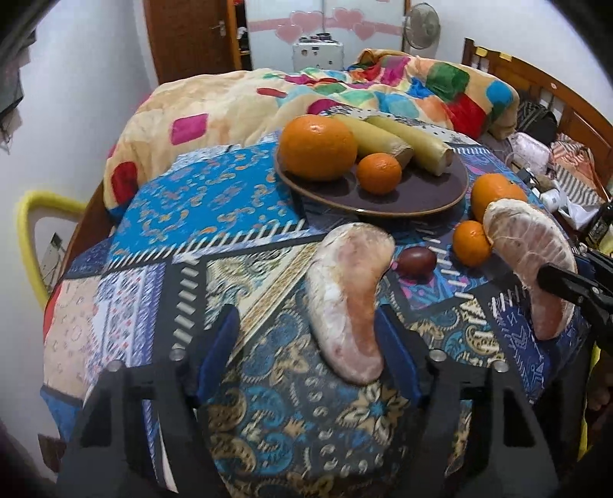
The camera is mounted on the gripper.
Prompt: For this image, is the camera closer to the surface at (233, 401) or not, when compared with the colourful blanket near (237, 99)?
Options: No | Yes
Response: Yes

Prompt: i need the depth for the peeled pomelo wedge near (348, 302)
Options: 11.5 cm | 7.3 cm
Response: 11.5 cm

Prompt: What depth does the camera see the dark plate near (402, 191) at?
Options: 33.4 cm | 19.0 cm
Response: 19.0 cm

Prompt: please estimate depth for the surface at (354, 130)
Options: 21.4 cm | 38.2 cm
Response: 21.4 cm

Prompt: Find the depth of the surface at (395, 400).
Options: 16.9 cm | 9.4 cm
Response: 9.4 cm

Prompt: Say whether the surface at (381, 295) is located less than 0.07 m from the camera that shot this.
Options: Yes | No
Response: No

